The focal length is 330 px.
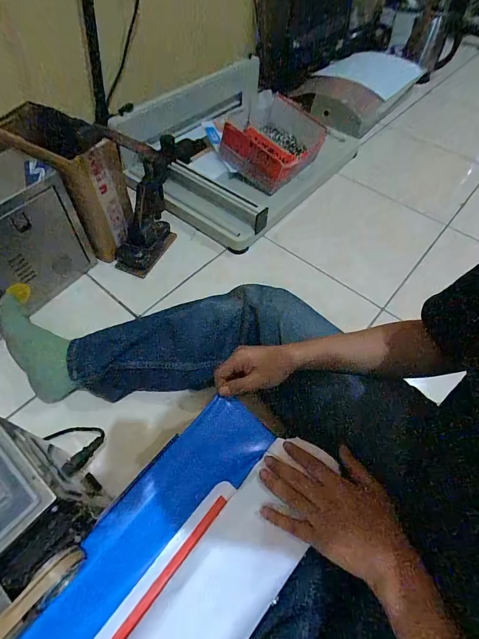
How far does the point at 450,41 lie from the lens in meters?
1.378

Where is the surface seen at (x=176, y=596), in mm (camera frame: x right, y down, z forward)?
(-63, 276, 327)

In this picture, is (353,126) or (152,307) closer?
(152,307)

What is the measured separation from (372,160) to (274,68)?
0.456 metres

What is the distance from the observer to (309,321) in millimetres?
574

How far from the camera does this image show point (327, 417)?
437mm

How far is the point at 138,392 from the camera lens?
0.630m

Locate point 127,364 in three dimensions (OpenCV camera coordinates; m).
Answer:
(-0.199, 0.080, 0.582)

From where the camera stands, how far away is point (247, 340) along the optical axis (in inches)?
22.70

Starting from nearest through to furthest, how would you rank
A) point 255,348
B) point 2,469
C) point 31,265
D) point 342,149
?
point 2,469 < point 255,348 < point 31,265 < point 342,149

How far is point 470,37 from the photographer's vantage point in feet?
4.699

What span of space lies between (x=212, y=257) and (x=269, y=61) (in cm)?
70.5

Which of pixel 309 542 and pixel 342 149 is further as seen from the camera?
pixel 342 149

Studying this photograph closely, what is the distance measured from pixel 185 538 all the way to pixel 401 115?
1534 mm

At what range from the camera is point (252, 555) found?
35.1 centimetres

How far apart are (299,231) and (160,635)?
0.876m

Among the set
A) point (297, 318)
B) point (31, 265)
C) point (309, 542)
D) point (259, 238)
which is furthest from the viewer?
point (259, 238)

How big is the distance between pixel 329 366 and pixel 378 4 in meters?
1.697

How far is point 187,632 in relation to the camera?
31.1cm

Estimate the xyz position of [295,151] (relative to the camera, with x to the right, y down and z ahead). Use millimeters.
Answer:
(164, -489, 952)

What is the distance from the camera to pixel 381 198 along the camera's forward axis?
1.118 metres

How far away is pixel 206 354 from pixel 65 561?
0.336 metres

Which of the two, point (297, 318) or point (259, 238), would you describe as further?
point (259, 238)
